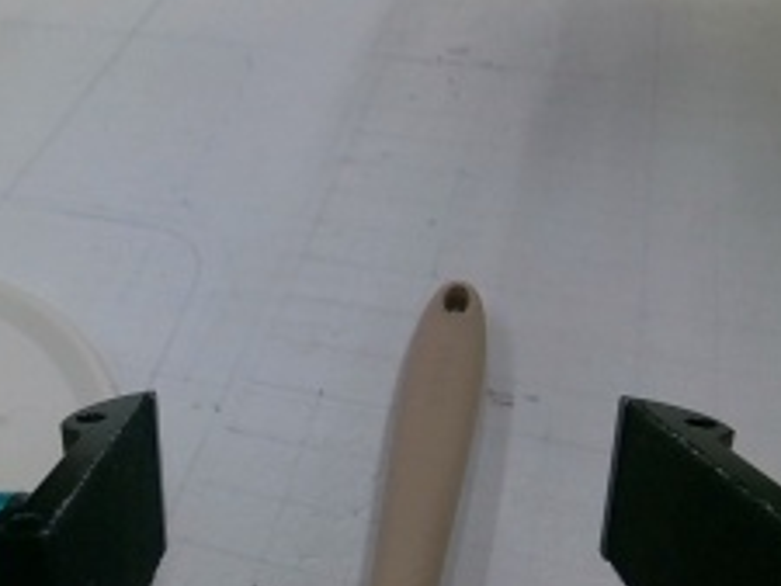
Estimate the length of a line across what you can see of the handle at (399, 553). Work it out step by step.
Actual size ≈ 2.0 cm
Edges: (369, 548), (447, 563)
Size in the image = √((447 - 369)² + (563 - 548)²) = 79 px
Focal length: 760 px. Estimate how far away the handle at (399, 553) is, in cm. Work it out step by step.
Distance from the camera = focal length × actual size / size in the image = 760 × 2.0 / 79 = 19.2 cm
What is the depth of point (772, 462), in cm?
21.7
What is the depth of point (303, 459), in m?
0.23
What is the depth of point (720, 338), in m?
0.24
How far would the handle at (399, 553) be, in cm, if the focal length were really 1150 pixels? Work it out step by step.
Distance from the camera = focal length × actual size / size in the image = 1150 × 2.0 / 79 = 29.1 cm
